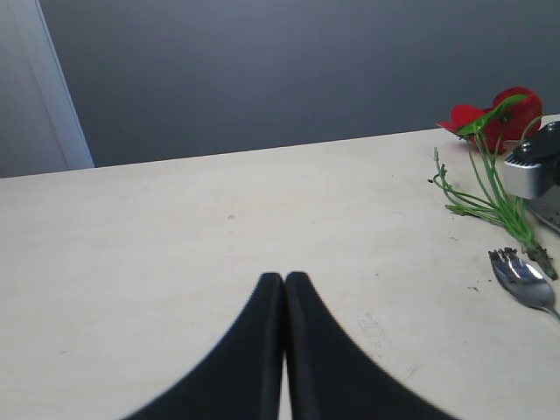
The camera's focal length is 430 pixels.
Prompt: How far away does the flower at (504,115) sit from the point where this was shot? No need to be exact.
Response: 0.59 m.

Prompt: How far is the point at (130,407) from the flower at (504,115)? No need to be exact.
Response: 0.56 m.

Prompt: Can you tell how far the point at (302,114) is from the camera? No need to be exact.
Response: 1.03 m.

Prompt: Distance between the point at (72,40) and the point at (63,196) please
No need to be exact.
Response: 0.44 m.

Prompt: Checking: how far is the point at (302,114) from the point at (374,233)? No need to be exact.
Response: 0.60 m.

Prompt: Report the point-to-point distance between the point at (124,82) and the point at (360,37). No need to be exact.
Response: 0.53 m.

